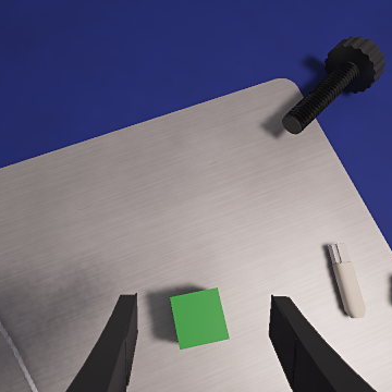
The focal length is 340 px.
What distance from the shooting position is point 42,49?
32.6 cm

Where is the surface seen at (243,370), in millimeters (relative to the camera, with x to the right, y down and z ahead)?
(34, 129, 252)

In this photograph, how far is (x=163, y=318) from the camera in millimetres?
258

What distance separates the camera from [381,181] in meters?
0.31

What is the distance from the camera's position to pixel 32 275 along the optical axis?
26.0 centimetres

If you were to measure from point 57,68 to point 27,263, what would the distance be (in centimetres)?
18.8

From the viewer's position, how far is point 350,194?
302 millimetres

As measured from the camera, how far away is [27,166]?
28.7 centimetres

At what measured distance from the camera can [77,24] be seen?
1.110 feet

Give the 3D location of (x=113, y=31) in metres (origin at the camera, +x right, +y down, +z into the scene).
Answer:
(-0.084, -0.168, 0.339)

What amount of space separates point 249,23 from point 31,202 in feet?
0.91

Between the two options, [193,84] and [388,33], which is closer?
[193,84]

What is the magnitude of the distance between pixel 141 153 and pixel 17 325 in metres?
0.17

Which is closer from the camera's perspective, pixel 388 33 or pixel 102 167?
pixel 102 167

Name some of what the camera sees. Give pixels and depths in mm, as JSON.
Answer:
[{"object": "bolt", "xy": [350, 68], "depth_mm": 302}, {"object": "plug", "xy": [346, 281], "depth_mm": 267}, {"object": "block", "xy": [198, 318], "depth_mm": 229}]

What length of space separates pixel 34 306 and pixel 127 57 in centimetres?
24.3

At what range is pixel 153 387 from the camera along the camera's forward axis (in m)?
0.24
